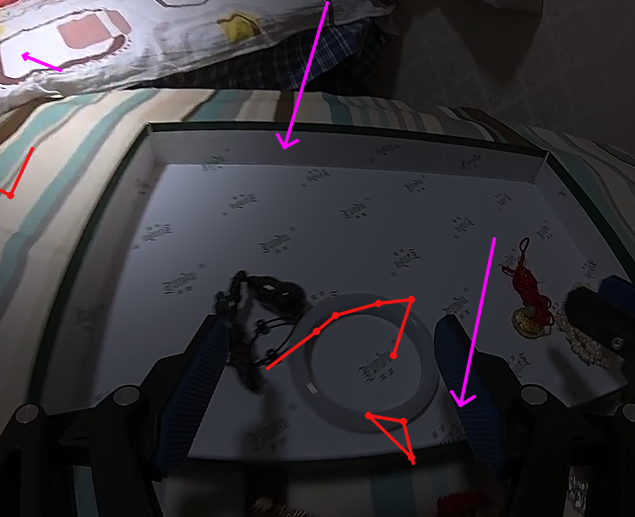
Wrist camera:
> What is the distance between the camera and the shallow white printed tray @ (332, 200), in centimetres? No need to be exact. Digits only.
24
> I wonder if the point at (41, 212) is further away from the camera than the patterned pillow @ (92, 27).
No
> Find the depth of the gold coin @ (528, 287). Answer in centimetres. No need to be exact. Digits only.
20
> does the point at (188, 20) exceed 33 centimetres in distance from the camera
Yes
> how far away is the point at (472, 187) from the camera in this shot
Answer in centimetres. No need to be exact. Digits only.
27
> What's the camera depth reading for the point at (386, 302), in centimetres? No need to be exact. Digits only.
19
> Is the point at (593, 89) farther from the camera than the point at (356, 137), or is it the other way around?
point at (593, 89)
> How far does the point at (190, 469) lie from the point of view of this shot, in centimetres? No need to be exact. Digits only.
13
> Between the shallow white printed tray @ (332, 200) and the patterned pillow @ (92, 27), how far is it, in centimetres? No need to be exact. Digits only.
59
